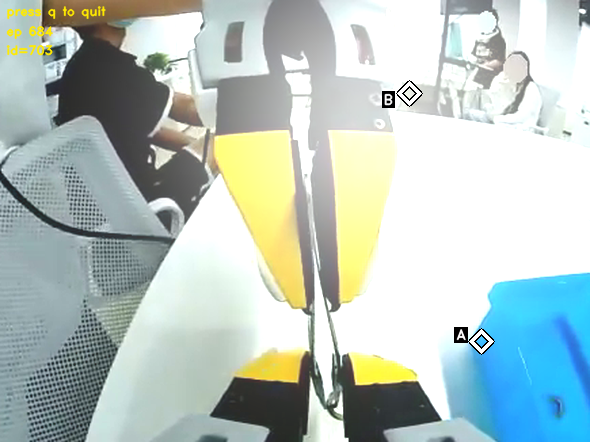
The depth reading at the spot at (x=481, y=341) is 0.15 m.
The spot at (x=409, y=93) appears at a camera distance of 2.05 m.
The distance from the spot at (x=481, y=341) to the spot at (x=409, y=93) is 2.35 m.
